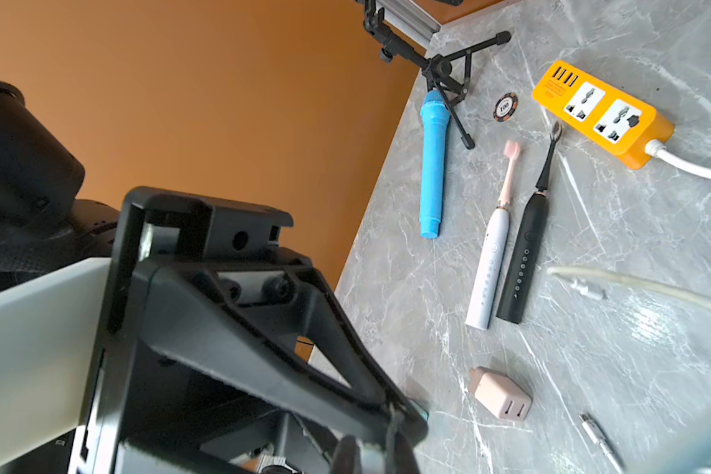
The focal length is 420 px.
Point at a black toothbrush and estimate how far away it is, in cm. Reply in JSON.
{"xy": [530, 233], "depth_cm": 45.6}
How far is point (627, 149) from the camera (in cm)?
38.1
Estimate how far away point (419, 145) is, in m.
0.744
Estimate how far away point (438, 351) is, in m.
0.541
